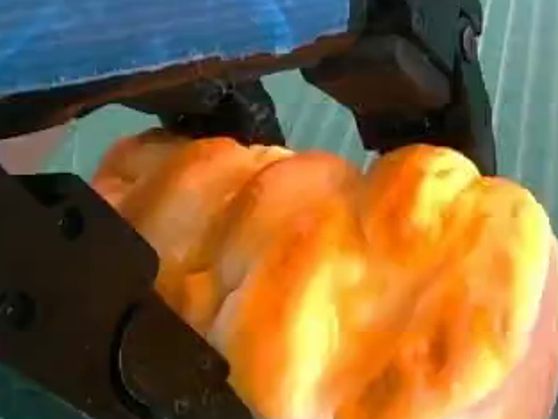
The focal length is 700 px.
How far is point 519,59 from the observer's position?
246 millimetres

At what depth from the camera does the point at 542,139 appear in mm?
217

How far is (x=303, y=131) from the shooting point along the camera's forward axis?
0.817 feet

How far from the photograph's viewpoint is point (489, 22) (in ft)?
0.875

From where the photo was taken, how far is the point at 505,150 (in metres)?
0.218

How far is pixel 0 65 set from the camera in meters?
0.057

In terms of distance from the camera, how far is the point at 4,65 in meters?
0.057
